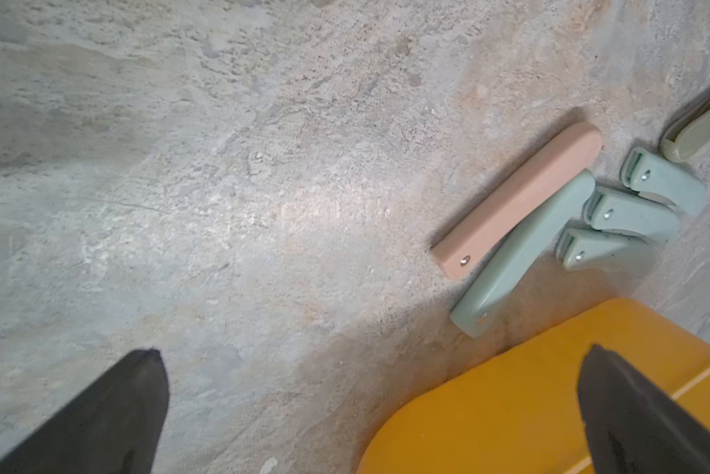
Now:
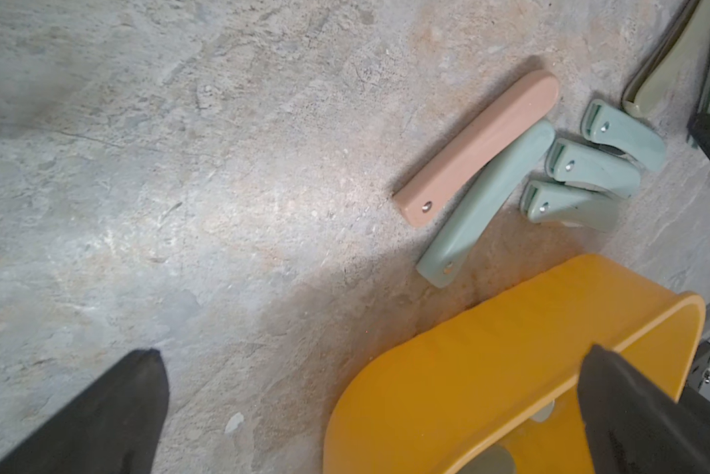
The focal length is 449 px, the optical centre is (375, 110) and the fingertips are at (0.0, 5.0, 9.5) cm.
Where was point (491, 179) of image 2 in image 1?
[529, 231]
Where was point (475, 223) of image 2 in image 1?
[512, 273]
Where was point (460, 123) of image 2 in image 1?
[500, 176]
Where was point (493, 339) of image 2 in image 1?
[522, 383]
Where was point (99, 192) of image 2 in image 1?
[152, 257]
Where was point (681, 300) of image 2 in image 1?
out of view
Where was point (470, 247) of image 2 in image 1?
[506, 296]
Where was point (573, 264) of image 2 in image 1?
[605, 307]
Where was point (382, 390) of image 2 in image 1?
[412, 434]
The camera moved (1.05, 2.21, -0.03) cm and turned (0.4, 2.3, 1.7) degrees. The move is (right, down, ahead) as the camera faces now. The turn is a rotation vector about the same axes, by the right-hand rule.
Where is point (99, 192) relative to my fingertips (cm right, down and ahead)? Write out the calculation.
Match in image 1: (152, 257)
Lens distortion: small
Without the rotation = (152, 257) rotated by (-0.4, -2.3, -1.7) degrees = (133, 271)
Shift in y = 271 - 192 = 79 px
Pixels from centre = 271 - 110 = 161 px
Depth = (focal length * move down - pixels from centre * move ahead) / shift = (449 * 2.21 - 161 * (-0.03)) / 79 = (992.29 - (-4.83)) / 79 = 997.12 / 79 = 12.6 cm
Right of the camera ~ -7.7 cm
Down from the camera ~ 2.1 cm
Offset = (right, down, depth) - fingertips = (-7.7, 2.1, 12.6) - (0.0, 5.0, 9.5) = (-7.7, -2.9, 3.1) cm
Would the fingertips close on that exact spot? no
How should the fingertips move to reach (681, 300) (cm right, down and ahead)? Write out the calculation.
Match in image 1: out of view, so can't triangulate
Estimated depth ~ 24.1 cm
Right of the camera ~ 16.5 cm
Down from the camera ~ 9.5 cm
Offset = (right, down, depth) - fingertips = (16.5, 9.5, 24.1) - (0.0, 5.0, 9.5) = (16.5, 4.5, 14.6) cm
Would the fingertips close on that exact spot? no
